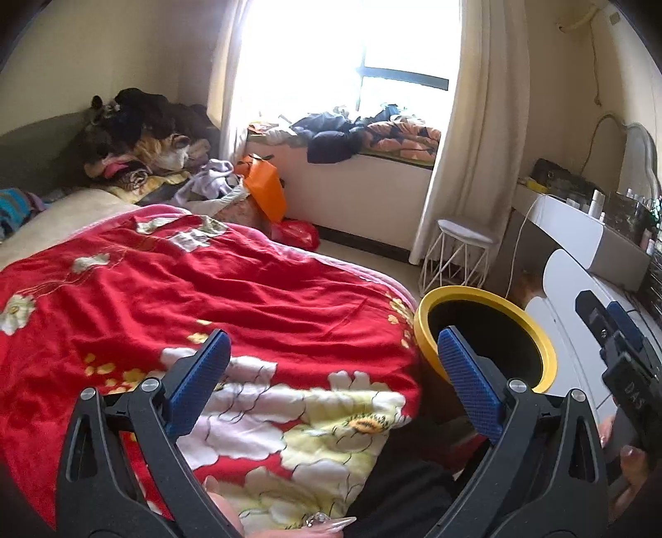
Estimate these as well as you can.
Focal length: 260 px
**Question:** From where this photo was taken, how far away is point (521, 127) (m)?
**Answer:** 0.962 meters

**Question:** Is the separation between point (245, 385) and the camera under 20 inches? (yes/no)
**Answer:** yes

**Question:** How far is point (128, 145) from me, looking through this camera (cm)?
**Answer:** 108.3 centimeters

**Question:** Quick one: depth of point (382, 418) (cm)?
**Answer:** 21.6 centimeters

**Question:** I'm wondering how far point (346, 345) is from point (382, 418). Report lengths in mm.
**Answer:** 108 millimeters

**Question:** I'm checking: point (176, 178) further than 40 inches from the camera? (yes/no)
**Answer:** yes

